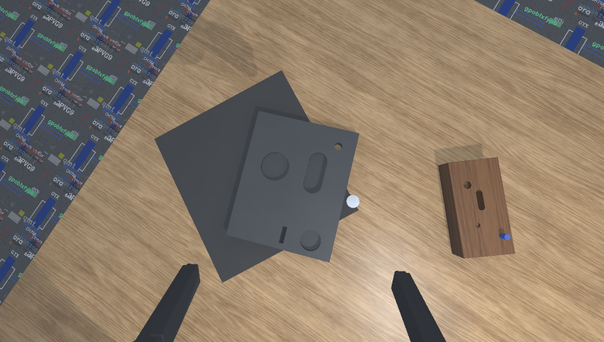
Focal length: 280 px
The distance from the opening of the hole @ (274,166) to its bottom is 0.8 cm.
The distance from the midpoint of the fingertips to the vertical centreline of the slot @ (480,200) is 24.1 cm.
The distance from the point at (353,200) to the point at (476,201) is 16.9 cm.
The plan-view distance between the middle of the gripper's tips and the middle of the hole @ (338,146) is 12.8 cm.
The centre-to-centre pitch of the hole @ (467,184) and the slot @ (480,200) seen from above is 2.7 cm.
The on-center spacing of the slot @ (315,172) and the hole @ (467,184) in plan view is 21.6 cm.
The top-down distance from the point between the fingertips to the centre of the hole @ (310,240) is 2.1 cm.
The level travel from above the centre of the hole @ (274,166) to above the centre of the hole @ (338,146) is 10.3 cm.
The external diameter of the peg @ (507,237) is 0.8 cm.
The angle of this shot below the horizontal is 84°.
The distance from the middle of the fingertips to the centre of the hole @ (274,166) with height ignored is 10.7 cm.
